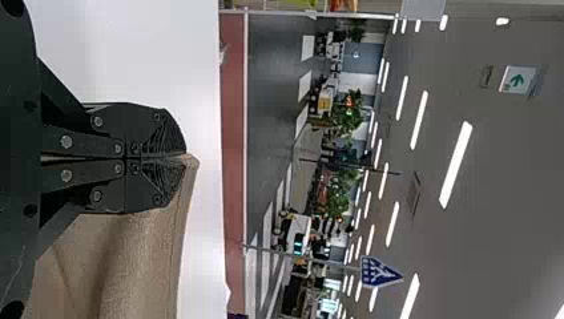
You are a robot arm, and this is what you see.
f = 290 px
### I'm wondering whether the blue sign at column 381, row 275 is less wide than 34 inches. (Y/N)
Y

